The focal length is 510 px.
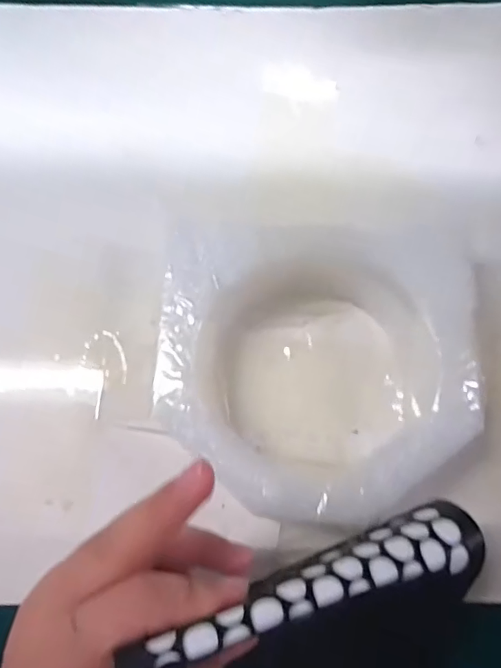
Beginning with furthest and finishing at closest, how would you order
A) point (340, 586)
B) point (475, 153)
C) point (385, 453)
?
point (475, 153) → point (385, 453) → point (340, 586)

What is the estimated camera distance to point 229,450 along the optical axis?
0.727 ft

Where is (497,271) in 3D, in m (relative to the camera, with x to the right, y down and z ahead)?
(0.135, -0.034, 0.284)

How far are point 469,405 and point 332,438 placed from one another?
0.067 meters

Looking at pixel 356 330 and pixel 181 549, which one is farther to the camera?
pixel 356 330

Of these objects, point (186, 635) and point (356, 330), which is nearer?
point (186, 635)

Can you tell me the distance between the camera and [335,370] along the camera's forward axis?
0.879 feet

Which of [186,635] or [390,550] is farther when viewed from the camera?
[390,550]

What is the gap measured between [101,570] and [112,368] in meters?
0.124

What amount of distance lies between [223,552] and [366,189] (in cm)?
20.5

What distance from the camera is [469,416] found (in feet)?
0.744

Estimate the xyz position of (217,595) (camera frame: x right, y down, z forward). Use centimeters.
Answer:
(-1.1, 8.7, 16.9)

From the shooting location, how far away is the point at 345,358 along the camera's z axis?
0.269 meters

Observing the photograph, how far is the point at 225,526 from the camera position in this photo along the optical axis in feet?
0.820

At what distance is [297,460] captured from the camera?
10.05 inches

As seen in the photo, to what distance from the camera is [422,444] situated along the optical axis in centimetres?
22.6

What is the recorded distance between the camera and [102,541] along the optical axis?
6.48 inches

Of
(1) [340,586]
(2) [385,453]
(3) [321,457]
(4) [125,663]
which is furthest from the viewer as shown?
(3) [321,457]

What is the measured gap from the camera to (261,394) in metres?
0.265

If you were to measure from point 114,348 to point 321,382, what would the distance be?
11.1 cm

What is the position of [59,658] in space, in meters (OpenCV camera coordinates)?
(-0.058, 0.100, 0.154)

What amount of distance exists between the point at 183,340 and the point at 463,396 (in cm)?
12.8

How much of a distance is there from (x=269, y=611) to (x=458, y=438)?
0.115 m
